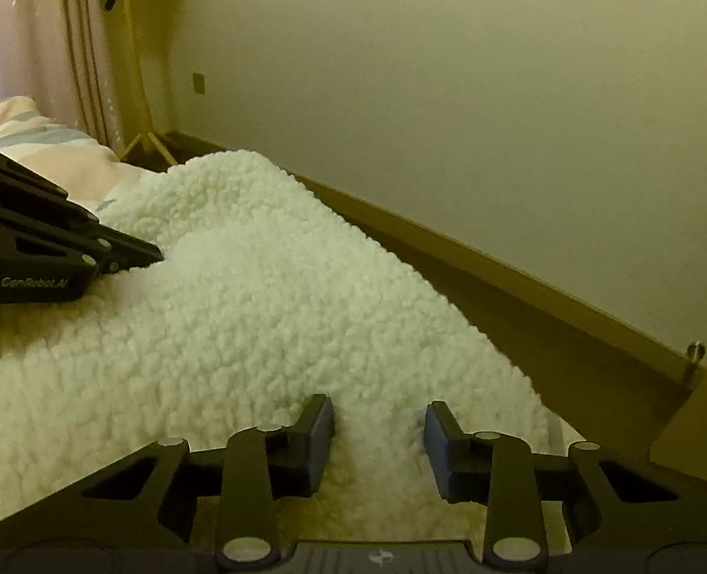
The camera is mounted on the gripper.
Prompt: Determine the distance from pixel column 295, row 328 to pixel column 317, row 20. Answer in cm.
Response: distance from pixel column 295, row 328 to pixel column 317, row 20 is roughly 127.9 cm

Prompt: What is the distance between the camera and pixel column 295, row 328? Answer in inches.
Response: The estimated depth of pixel column 295, row 328 from the camera is 5.8 in.

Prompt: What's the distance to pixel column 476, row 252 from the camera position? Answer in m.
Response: Pixel column 476, row 252 has a depth from the camera of 1.193 m.

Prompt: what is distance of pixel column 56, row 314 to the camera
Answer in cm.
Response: The z-distance from the camera to pixel column 56, row 314 is 14.6 cm.

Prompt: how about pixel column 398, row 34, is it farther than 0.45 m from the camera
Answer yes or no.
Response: yes

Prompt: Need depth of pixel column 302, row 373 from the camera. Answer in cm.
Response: The distance from the camera to pixel column 302, row 373 is 13.6 cm.

